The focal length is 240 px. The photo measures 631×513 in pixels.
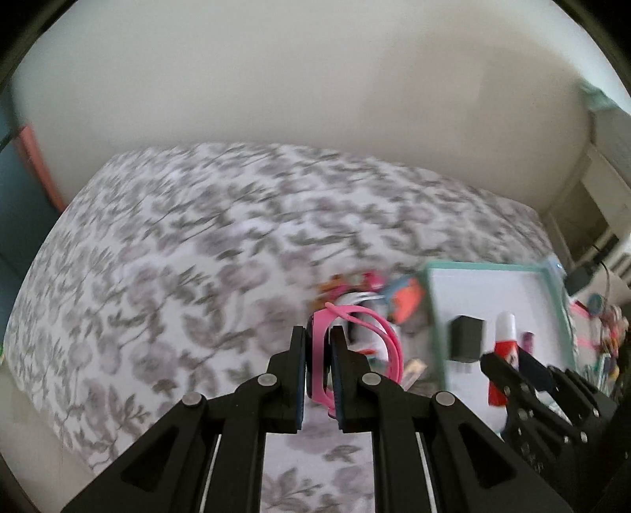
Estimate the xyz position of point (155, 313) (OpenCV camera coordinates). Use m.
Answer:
(-0.210, 0.055, 0.267)

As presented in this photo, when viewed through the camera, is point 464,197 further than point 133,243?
Yes

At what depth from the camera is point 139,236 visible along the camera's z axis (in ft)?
1.105

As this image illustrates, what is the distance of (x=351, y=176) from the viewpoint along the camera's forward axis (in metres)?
0.421

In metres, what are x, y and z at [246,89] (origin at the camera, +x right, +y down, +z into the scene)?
(-0.147, -0.394, 0.403)

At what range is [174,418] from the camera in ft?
0.182

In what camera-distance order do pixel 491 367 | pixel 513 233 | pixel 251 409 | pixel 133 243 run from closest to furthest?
pixel 251 409 → pixel 491 367 → pixel 133 243 → pixel 513 233

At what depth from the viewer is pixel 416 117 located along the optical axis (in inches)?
15.65

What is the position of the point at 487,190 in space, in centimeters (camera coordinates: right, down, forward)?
(44.2, -20.7, 48.0)

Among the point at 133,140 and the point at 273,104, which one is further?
the point at 133,140

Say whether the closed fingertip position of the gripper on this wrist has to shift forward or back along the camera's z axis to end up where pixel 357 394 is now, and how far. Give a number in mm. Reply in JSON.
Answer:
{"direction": "back", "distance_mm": 56}

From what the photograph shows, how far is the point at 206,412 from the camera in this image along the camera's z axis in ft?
0.211

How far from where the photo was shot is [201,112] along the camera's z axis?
0.449 meters

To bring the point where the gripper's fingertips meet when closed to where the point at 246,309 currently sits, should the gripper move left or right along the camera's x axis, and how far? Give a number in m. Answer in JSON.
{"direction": "left", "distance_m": 0.081}

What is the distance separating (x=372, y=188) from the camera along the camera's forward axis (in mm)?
404

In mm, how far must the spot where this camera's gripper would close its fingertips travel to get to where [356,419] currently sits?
68

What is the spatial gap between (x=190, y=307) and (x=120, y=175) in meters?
0.491

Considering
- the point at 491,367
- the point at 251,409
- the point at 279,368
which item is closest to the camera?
the point at 251,409

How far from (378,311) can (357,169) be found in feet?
1.042

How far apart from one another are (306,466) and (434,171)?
1.973ft

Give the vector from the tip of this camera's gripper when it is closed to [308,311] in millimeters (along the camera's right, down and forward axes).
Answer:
(-7, 13, 151)

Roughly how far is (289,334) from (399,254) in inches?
7.35

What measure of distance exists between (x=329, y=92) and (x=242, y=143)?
0.746 ft

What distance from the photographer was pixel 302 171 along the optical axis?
1.391 ft

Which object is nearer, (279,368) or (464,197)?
(279,368)

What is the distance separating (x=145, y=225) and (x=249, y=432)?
0.427 meters

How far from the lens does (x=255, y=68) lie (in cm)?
36.0
